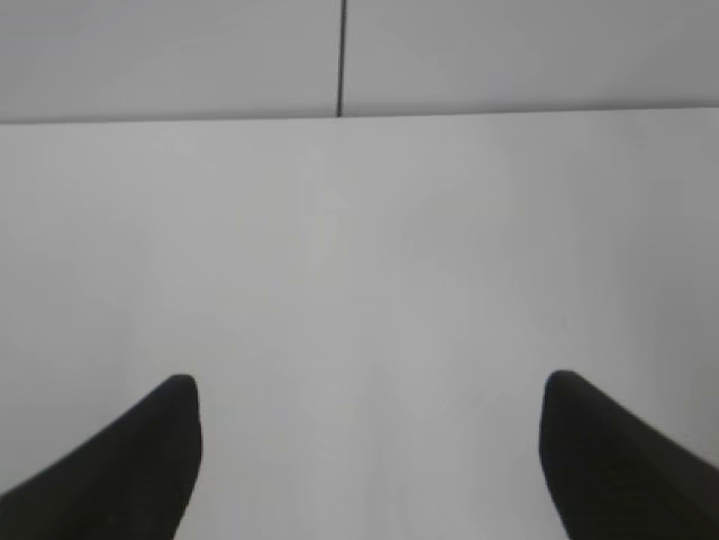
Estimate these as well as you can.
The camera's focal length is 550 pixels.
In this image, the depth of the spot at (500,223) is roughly 38.9 cm.
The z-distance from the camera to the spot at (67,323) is 32.7 cm.
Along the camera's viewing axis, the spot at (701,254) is 38.9 cm out.
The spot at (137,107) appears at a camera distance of 45.3 cm.
